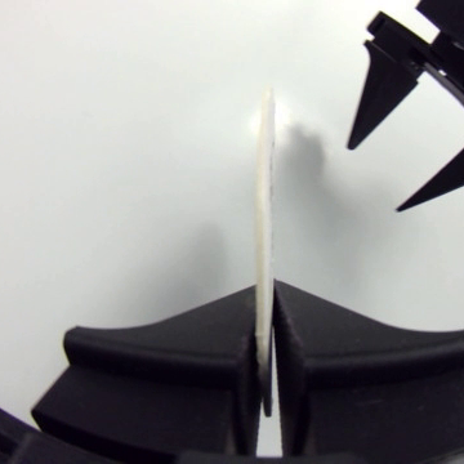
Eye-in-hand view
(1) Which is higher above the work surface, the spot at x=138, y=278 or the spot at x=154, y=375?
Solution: spot at x=154, y=375
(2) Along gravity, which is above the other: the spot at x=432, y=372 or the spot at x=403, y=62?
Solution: spot at x=432, y=372
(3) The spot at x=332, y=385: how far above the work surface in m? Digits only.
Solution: 0.150
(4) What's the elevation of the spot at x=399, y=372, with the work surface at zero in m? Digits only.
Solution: 0.155
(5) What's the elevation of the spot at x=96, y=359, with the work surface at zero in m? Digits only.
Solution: 0.138
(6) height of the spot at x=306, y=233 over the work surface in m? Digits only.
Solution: 0.000
